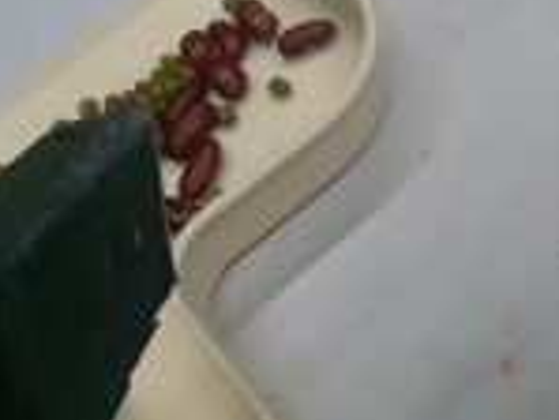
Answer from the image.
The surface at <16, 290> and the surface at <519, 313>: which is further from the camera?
the surface at <519, 313>

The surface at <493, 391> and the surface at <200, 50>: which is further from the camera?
the surface at <200, 50>

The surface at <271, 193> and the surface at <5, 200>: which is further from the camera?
the surface at <271, 193>

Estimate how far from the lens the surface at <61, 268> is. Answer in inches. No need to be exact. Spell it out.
three inches

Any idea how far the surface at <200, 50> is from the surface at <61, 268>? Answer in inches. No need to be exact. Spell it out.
six inches

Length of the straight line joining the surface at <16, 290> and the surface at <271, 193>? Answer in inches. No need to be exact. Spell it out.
four inches

